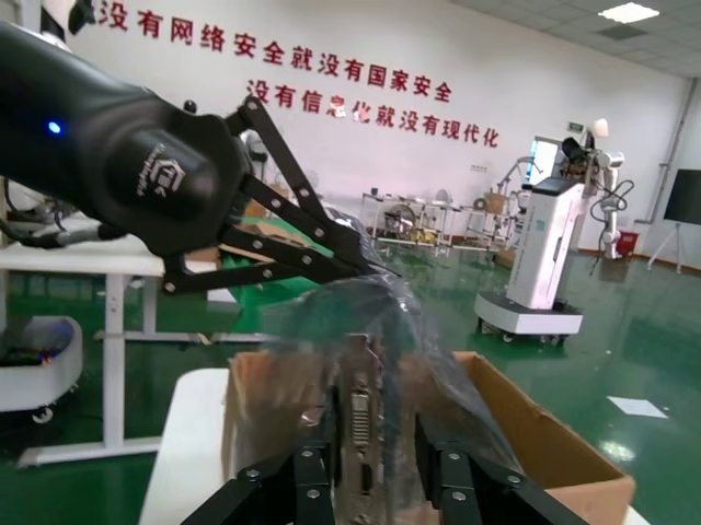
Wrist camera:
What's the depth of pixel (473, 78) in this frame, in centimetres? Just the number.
609

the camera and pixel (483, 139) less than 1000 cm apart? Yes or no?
yes

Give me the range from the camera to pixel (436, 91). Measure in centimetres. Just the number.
605

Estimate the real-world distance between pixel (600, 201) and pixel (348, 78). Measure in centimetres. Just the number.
400

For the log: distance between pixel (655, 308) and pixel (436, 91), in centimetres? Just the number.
389

